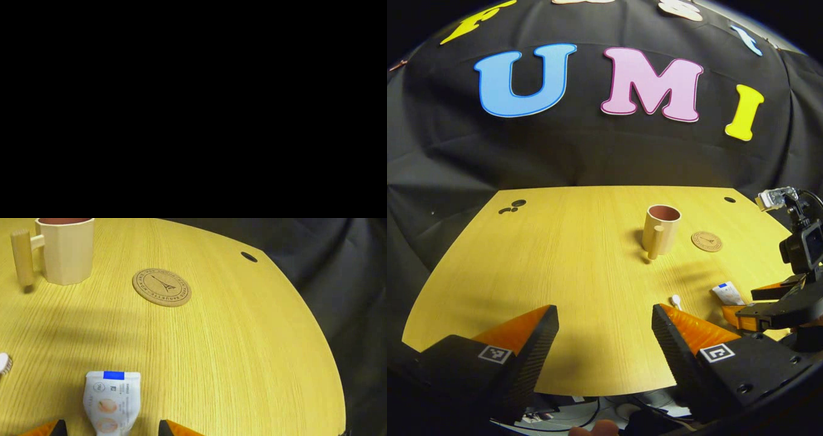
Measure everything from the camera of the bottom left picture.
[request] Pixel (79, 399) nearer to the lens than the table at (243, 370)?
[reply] yes
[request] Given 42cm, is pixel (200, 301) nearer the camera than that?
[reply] yes
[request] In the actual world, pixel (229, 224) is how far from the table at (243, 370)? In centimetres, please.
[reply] Roughly 55.5cm.
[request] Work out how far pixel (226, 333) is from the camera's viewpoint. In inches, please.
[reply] The camera is 10.8in from pixel (226, 333).
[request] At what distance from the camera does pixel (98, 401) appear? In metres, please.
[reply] Somewhere near 0.128m.
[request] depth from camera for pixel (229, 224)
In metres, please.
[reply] Depth: 0.581m.
